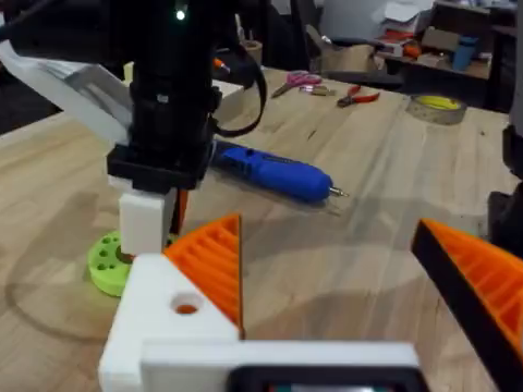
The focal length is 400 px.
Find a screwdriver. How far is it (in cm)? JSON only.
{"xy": [290, 178], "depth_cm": 49.8}
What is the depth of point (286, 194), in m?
0.526
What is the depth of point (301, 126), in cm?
72.1
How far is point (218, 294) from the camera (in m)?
0.140
